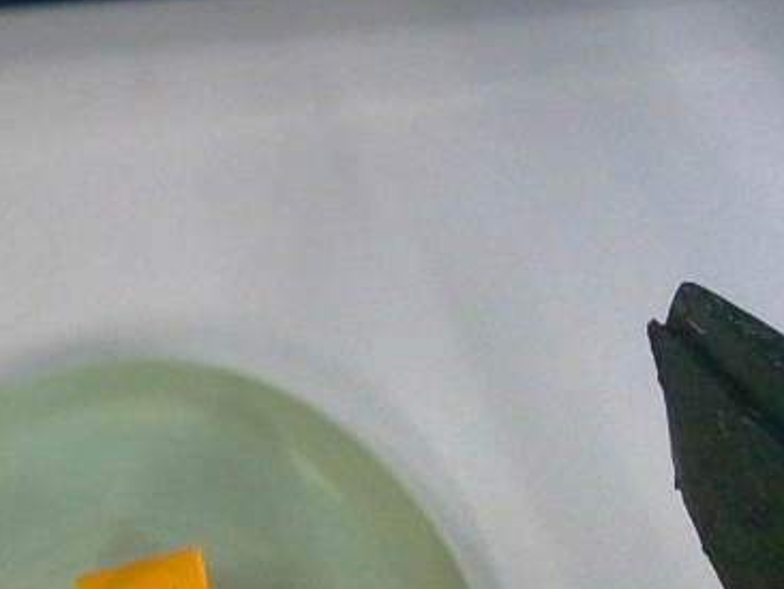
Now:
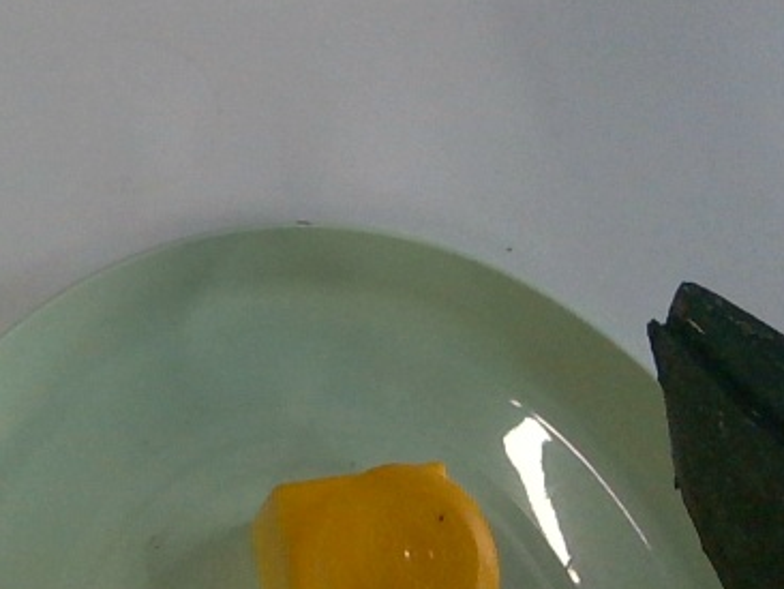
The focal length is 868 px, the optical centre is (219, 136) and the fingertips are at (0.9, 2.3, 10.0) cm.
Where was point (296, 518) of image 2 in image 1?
out of view
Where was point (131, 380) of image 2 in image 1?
out of view
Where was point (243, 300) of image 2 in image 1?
[66, 424]
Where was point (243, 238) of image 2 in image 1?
[64, 377]
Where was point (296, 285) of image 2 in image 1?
[109, 409]
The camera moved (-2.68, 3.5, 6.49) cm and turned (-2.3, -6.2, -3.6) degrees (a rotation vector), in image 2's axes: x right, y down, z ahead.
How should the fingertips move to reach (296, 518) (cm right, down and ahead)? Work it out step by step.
Match in image 1: out of view, so can't triangulate
Depth ≈ 13.1 cm
Right of the camera = (x − centre x) × depth ÷ focal length = (296 − 219) × 13.1 ÷ 868 = 1.2 cm
Down from the camera = (y − centre y) × depth ÷ focal length = (518 − 136) × 13.1 ÷ 868 = 5.8 cm
From the fingertips = (right, down, depth) − fingertips = (1.2, 5.8, 13.1) − (0.9, 2.3, 10.0) = (0.3, 3.5, 3.1) cm
Is that point where the fingertips would close? no
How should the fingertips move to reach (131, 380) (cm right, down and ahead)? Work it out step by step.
Match in image 1: out of view, so can't triangulate
Depth ≈ 18.5 cm
Right of the camera = (x − centre x) × depth ÷ focal length = (131 − 219) × 18.5 ÷ 868 = -1.9 cm
Down from the camera = (y − centre y) × depth ÷ focal length = (380 − 136) × 18.5 ÷ 868 = 5.2 cm
From the fingertips = (right, down, depth) − fingertips = (-1.9, 5.2, 18.5) − (0.9, 2.3, 10.0) = (-2.8, 2.9, 8.5) cm
Is that point where the fingertips would close? no
